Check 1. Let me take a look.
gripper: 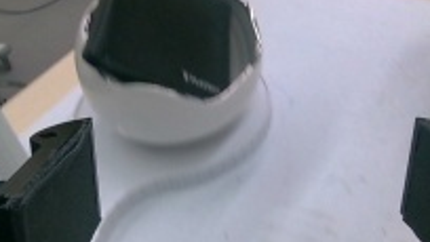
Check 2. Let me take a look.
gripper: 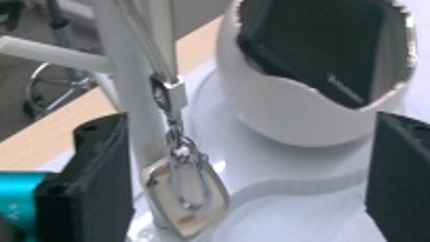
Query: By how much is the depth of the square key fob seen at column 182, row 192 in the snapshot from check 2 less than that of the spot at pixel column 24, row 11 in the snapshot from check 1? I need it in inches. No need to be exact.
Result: 68
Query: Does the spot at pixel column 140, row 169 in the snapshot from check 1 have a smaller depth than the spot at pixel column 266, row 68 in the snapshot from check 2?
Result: No.
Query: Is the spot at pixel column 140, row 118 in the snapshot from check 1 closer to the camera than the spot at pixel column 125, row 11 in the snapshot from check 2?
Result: No.
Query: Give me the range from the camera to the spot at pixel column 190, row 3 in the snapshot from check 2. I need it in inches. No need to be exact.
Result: 75
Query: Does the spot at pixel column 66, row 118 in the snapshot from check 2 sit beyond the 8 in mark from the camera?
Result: Yes.
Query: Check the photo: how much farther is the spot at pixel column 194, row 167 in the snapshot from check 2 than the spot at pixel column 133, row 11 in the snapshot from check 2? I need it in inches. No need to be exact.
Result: 2
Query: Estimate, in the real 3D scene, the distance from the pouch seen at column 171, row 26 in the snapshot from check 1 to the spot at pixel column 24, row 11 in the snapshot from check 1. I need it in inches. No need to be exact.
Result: 75
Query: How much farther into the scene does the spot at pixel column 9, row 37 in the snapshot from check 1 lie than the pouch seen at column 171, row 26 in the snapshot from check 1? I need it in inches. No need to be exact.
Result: 60
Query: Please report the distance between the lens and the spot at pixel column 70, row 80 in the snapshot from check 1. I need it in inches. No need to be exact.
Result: 19
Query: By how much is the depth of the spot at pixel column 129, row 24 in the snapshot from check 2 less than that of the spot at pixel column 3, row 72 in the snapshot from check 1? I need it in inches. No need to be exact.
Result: 58
